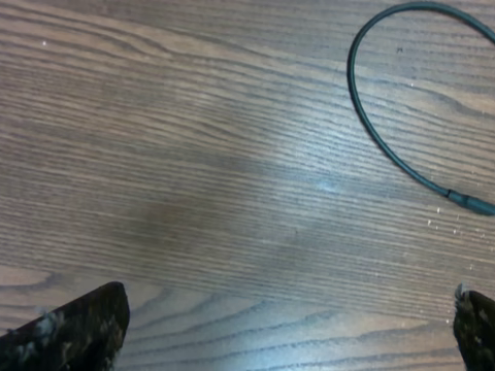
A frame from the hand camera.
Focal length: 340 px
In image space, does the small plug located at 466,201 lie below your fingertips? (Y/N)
N
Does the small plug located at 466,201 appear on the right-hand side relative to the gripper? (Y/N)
Y
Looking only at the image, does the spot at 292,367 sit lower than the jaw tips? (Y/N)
Y
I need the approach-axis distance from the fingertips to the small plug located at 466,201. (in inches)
approx. 5.1 inches
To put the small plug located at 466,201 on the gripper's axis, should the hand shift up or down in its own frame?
down
